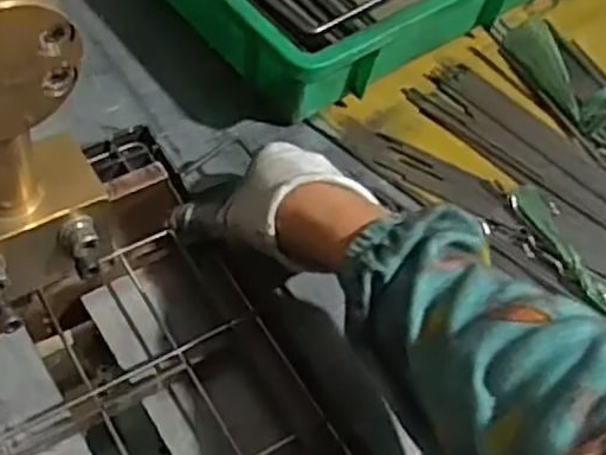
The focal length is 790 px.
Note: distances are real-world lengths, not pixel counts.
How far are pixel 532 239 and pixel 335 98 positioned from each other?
174 mm

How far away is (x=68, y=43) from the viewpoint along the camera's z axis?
302 millimetres

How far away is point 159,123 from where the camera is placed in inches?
22.62

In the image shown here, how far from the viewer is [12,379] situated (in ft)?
1.465

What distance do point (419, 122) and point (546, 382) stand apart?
32.0 cm

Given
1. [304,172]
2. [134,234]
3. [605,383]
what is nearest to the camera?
[605,383]

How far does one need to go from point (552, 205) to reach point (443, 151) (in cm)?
8.5

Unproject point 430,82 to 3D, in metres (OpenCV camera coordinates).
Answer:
(0.097, -0.113, 0.633)

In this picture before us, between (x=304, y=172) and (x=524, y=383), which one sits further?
(x=304, y=172)

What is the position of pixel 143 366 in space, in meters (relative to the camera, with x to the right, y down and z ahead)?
(-0.097, 0.084, 0.464)

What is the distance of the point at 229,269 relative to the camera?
49.8 cm

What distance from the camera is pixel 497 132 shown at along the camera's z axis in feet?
2.035

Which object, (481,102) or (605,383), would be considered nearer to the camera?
(605,383)

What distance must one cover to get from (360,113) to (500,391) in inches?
12.49

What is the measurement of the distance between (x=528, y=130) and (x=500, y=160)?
0.041 metres

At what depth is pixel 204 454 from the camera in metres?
0.447

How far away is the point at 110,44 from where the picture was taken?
0.608m

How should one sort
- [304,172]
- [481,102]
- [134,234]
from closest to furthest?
[304,172]
[134,234]
[481,102]

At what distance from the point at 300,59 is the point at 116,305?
0.654ft

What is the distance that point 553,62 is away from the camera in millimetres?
631

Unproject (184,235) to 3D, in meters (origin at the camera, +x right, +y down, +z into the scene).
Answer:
(-0.077, 0.005, 0.497)

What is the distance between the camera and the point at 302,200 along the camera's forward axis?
1.400ft
